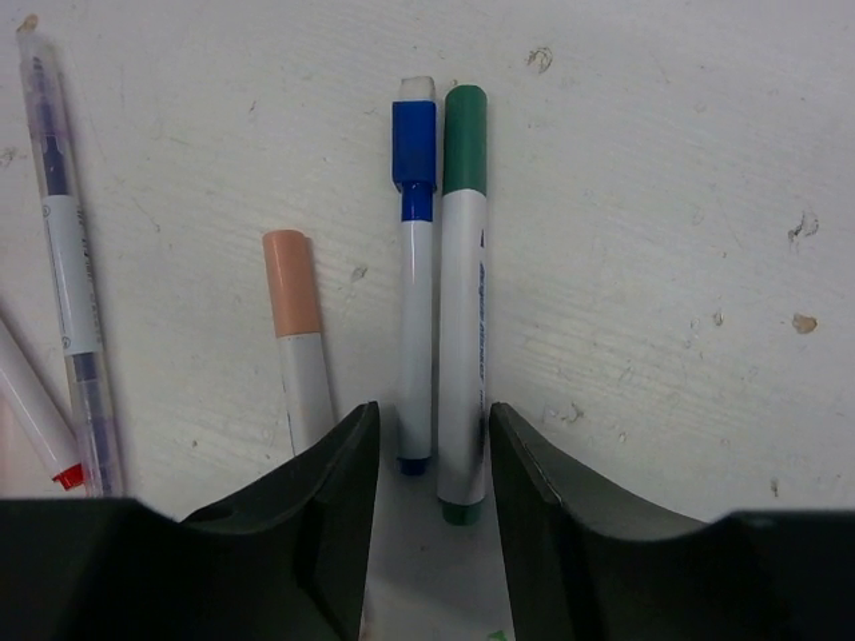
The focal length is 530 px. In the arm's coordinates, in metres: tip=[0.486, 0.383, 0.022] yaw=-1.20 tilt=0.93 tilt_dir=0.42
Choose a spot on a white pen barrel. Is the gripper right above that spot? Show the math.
White pen barrel: at (417, 233)
Spot straight below the gripper: (433, 391)
Offset right in the picture ~ -0.004 m
Offset up in the picture ~ 0.045 m
Picture right, in the arm's axes = (cos(yaw), sin(yaw)) = (cos(-1.20), sin(-1.20)) = (0.362, -0.932)
Picture up, in the arm's axes = (-sin(yaw), cos(yaw)) = (0.932, 0.362)
Move = offset right * picture right + offset up * picture up = -0.004 * (0.362, -0.932) + 0.045 * (0.932, 0.362) = (0.040, 0.020) m
Goal = tip + move = (0.486, 0.383) + (0.040, 0.020) = (0.526, 0.403) m
Length of the move = sqrt(0.040**2 + 0.020**2) = 0.045 m
Lined up (within 0.02 m)? 0.045 >= 0.02, so no
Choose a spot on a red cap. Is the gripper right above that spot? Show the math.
Red cap: at (72, 477)
Spot straight below the gripper: (433, 391)
Offset right in the picture ~ -0.107 m
Offset up in the picture ~ -0.026 m
Picture right, in the arm's axes = (cos(yaw), sin(yaw)) = (cos(-1.20), sin(-1.20)) = (0.362, -0.932)
Picture up, in the arm's axes = (-sin(yaw), cos(yaw)) = (0.932, 0.362)
Move = offset right * picture right + offset up * picture up = -0.107 * (0.362, -0.932) + (-0.026) * (0.932, 0.362) = (-0.063, 0.090) m
Goal = tip + move = (0.486, 0.383) + (-0.063, 0.090) = (0.423, 0.473) m
Length of the move = sqrt((-0.063)**2 + 0.090**2) = 0.110 m
Lined up (within 0.02 m)? 0.110 >= 0.02, so no
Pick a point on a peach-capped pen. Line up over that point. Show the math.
Peach-capped pen: at (289, 274)
Spot straight below the gripper: (433, 391)
Offset right in the picture ~ -0.040 m
Offset up in the picture ~ 0.033 m
Picture right, in the arm's axes = (cos(yaw), sin(yaw)) = (cos(-1.20), sin(-1.20)) = (0.362, -0.932)
Picture up, in the arm's axes = (-sin(yaw), cos(yaw)) = (0.932, 0.362)
Move = offset right * picture right + offset up * picture up = -0.040 * (0.362, -0.932) + 0.033 * (0.932, 0.362) = (0.016, 0.049) m
Goal = tip + move = (0.486, 0.383) + (0.016, 0.049) = (0.502, 0.432) m
Length of the move = sqrt(0.016**2 + 0.049**2) = 0.052 m
Lined up before the move (within 0.02 m)? 0.052 >= 0.02, so no
